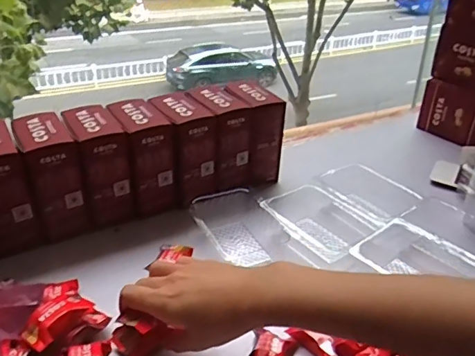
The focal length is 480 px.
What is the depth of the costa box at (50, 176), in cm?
56.0
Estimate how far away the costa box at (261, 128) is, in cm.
68.5
